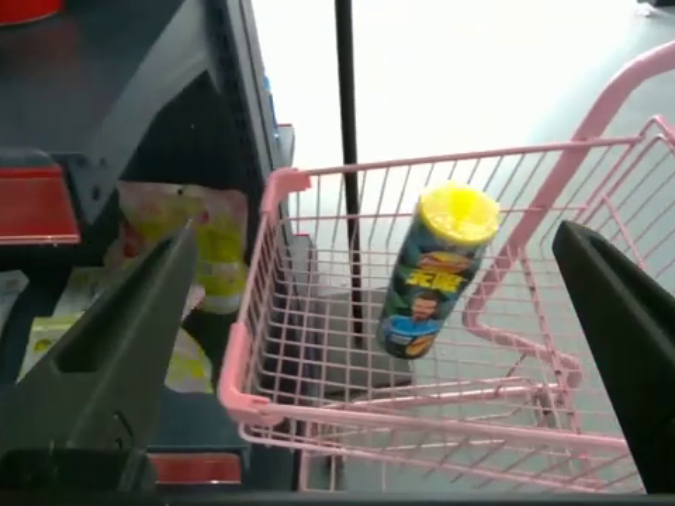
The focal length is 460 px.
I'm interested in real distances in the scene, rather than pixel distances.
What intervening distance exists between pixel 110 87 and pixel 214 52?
0.635 feet

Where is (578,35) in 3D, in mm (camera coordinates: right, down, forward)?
(1205, -1088, 2292)

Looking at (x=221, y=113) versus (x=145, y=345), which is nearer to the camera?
(x=145, y=345)

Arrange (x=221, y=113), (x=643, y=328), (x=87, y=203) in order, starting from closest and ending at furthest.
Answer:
(x=643, y=328)
(x=87, y=203)
(x=221, y=113)

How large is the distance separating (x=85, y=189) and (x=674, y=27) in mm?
2926

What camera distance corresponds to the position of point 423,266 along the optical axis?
0.40 m

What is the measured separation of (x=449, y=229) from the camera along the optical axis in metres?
0.36

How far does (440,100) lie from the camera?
1934mm

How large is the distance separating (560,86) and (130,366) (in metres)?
2.28

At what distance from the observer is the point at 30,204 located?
0.749ft

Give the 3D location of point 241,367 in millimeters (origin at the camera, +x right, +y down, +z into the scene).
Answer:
(-76, 90, 361)

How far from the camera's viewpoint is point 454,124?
5.988ft

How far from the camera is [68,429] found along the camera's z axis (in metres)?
0.07

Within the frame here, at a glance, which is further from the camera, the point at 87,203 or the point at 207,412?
the point at 207,412

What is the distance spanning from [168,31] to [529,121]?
177.4cm

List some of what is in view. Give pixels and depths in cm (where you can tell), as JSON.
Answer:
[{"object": "green can", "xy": [432, 274], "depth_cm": 41.7}, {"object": "cart", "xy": [253, 304]}]

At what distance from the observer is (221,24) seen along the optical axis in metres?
0.44

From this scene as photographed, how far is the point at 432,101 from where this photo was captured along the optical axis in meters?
1.93
